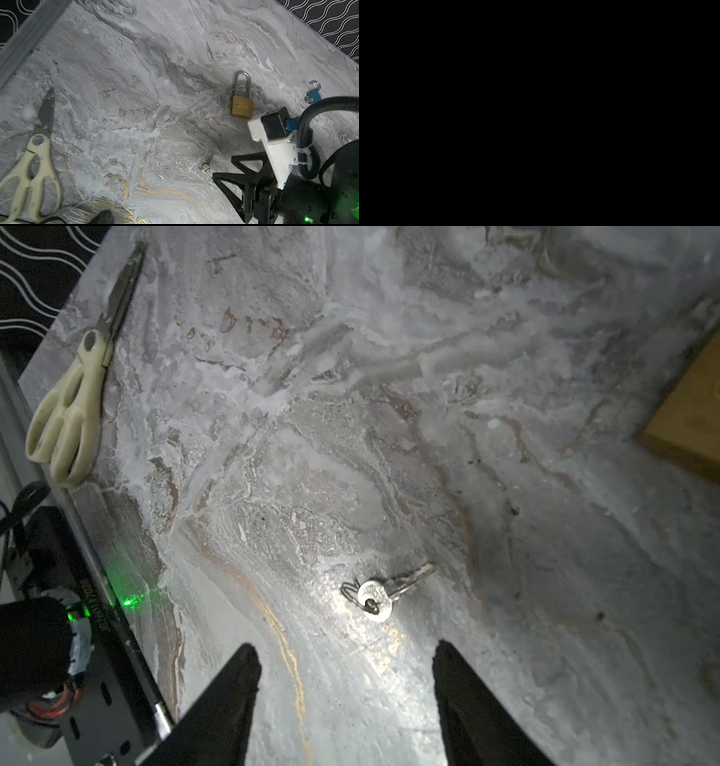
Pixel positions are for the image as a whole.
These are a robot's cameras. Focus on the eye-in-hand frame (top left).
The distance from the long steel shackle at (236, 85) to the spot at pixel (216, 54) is 9 centimetres.
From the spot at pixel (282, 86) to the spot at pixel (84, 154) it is 50 centimetres.
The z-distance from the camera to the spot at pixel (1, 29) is 36 centimetres.
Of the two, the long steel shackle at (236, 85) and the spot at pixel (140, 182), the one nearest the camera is the spot at pixel (140, 182).
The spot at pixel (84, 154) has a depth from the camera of 33 centimetres.
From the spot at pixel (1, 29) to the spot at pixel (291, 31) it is 70 centimetres.
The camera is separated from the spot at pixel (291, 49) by 53 centimetres.
